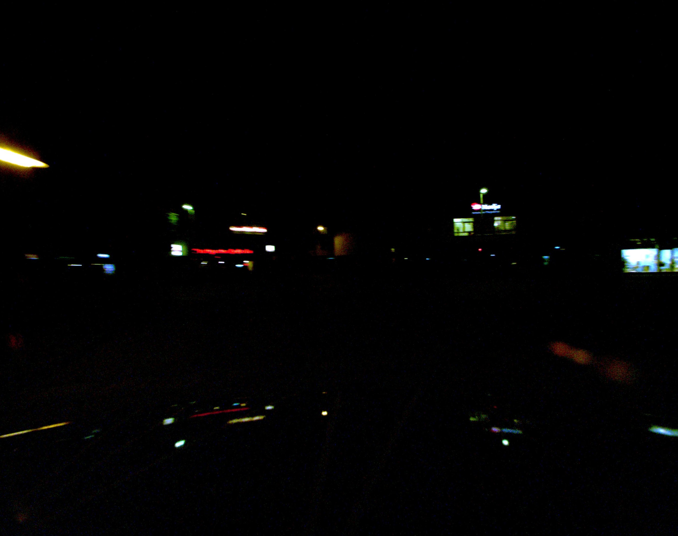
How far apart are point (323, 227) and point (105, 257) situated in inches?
1177

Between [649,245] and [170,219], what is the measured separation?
5196 centimetres

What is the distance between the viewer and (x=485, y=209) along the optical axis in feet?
81.0

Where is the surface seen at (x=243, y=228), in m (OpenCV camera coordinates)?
(-13.31, -5.79, 32.73)

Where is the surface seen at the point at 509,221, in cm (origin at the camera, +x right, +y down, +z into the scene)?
(1741, -512, 2454)

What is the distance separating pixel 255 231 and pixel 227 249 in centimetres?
458

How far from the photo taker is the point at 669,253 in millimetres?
22750

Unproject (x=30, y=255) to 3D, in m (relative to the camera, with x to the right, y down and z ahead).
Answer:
(-42.79, -2.09, 32.88)

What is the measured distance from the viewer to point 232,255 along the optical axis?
1264 inches

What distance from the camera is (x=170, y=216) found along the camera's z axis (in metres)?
23.6

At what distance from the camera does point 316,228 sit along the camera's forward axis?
163 ft

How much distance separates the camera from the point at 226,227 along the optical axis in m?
31.9

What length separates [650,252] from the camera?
2321 centimetres

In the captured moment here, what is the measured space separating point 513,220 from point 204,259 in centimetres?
3610

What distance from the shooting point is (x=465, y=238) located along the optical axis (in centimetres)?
2503

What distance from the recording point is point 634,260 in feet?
78.0
